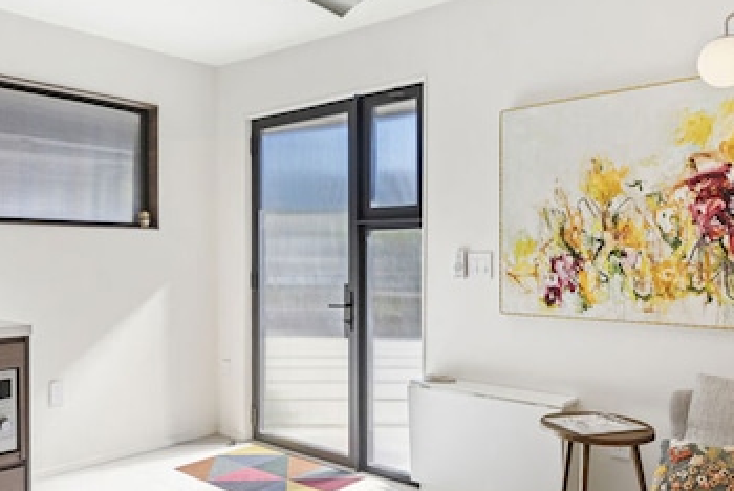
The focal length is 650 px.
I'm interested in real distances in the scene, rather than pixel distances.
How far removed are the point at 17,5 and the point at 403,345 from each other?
283 cm

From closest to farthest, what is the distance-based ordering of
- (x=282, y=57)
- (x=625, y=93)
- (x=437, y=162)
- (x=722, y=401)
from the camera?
(x=722, y=401), (x=625, y=93), (x=437, y=162), (x=282, y=57)

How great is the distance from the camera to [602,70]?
3008 millimetres

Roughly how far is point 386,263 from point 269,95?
1432mm

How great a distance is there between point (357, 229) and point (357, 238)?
0.17ft

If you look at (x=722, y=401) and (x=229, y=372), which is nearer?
(x=722, y=401)

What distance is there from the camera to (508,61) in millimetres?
3303

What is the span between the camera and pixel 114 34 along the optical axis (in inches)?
156

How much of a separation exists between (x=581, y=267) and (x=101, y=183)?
293 centimetres

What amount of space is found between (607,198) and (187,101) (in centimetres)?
291

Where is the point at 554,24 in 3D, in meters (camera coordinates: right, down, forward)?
(0.87, -1.03, 3.16)

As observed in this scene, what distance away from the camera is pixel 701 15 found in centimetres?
276

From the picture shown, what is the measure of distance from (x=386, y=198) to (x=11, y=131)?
2196mm

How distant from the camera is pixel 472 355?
3.38m

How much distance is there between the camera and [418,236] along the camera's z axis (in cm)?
371

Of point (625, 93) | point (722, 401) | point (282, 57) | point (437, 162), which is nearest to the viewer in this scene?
point (722, 401)

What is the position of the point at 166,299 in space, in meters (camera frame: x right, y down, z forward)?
(-1.37, 0.37, 4.30)

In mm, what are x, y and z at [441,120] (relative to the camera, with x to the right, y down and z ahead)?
(387, -658, 3521)

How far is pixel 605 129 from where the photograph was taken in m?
2.94

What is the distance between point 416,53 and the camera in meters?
3.63

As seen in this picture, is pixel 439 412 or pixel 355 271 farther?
pixel 355 271

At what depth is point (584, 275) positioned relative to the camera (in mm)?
2987

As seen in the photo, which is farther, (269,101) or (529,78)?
(269,101)
